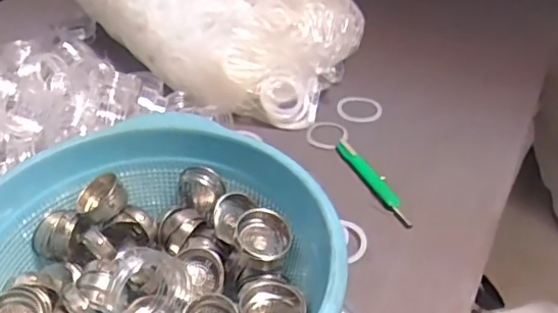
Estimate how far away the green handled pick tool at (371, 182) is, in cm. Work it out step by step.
Edges: (339, 141), (412, 224)
Actual span parallel to the image plane ≈ 12.6 cm
Span in pixels = √((412 - 339)² + (224 - 141)²) = 111 px
Focal length ≈ 580 px
Distance = focal length · actual span / span in pixels = 580 · 12.6 / 111 = 65.8 cm
